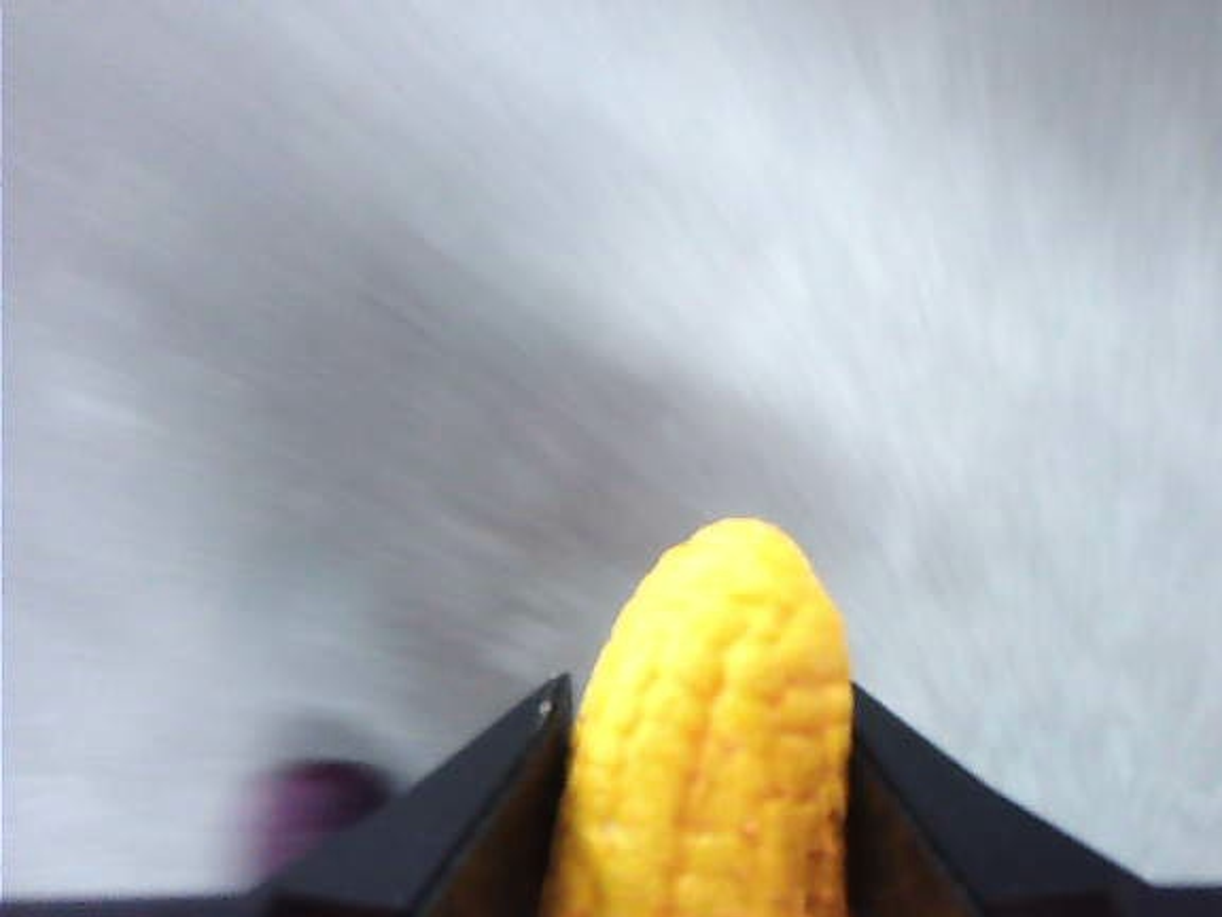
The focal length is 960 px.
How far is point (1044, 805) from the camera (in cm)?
21.8
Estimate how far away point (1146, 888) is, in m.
0.06
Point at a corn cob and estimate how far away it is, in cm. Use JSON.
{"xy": [711, 767], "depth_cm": 9.6}
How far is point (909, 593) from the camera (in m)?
0.23
